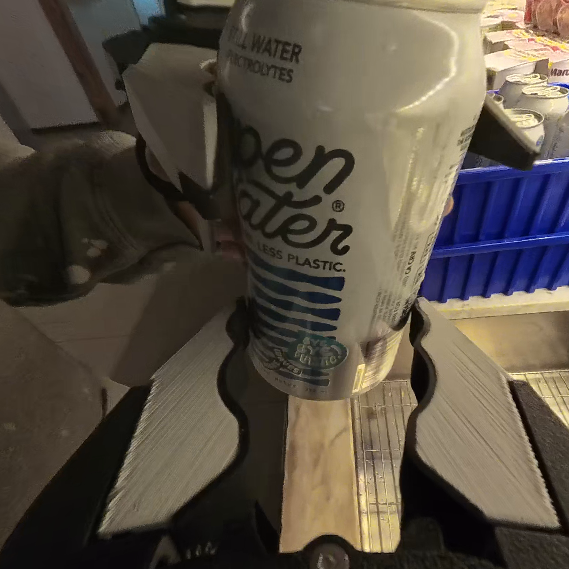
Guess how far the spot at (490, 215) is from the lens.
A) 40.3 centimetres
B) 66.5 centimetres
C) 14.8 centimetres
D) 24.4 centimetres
A
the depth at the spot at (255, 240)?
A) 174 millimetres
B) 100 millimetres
B
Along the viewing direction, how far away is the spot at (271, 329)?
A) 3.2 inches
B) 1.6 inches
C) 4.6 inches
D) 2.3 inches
C
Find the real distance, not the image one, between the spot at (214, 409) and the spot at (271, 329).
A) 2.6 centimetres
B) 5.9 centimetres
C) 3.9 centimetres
C
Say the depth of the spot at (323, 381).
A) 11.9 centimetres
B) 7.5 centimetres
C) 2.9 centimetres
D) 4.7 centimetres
A
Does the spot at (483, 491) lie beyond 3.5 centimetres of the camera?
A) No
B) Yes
B
